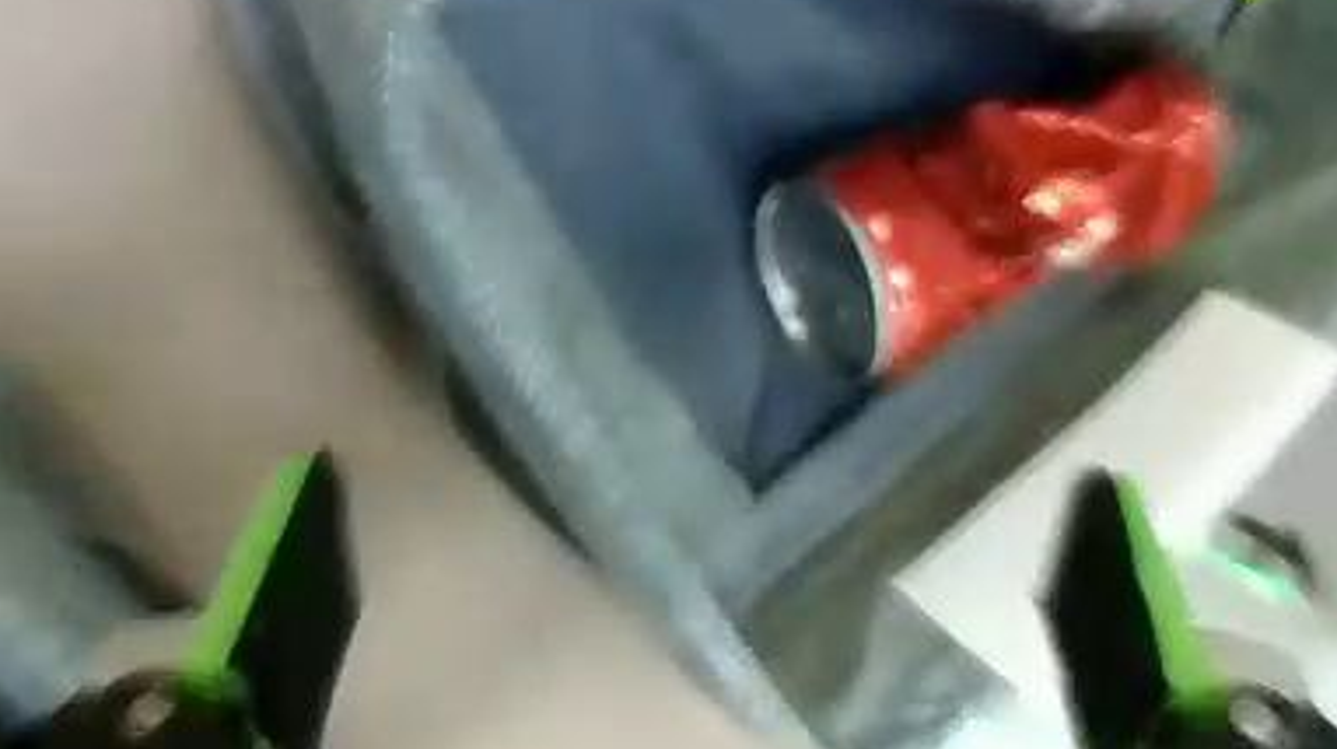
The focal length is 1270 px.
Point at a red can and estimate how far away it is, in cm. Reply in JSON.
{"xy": [929, 225], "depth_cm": 28.3}
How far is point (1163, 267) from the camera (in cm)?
35.6
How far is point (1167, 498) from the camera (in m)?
0.287
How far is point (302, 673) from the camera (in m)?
0.120
